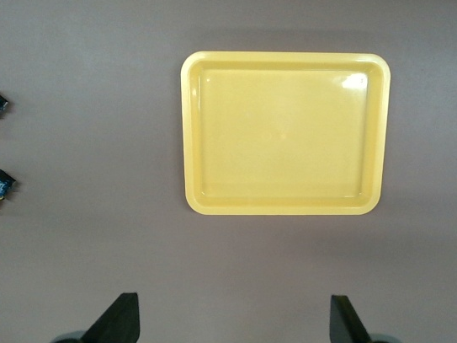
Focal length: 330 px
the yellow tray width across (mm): 329
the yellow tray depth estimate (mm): 554
